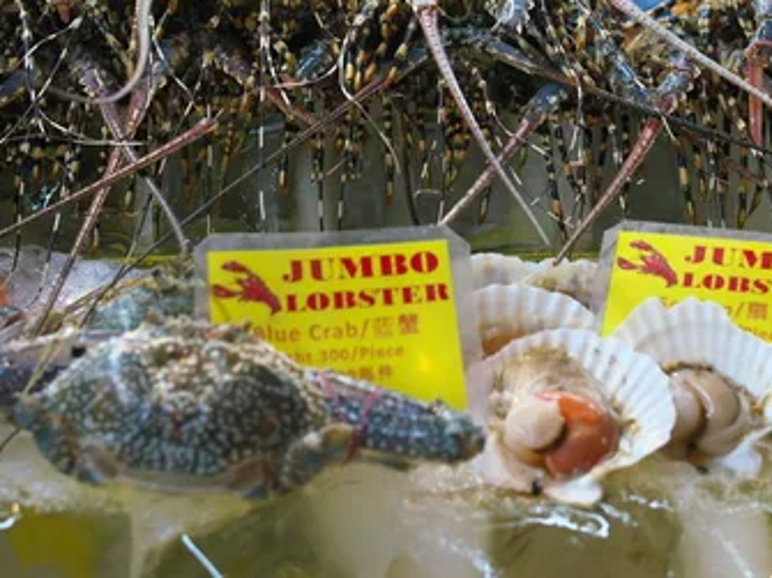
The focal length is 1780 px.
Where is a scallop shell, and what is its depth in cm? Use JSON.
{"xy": [549, 401], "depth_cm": 94.7}
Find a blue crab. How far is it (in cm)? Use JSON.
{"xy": [187, 411], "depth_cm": 83.9}
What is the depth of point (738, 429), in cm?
99.2
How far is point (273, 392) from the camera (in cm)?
85.2
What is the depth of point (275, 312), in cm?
97.0
